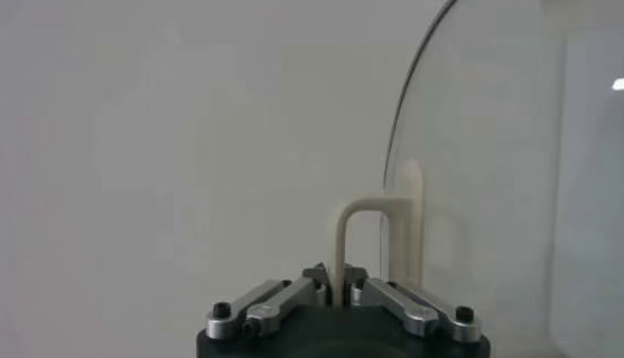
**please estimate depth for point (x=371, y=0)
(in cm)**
53.9

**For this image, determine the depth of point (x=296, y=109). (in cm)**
56.1

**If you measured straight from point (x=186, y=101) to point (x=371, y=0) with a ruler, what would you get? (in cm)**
31.6

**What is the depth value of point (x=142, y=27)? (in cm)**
56.6

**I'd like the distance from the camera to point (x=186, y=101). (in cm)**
56.9

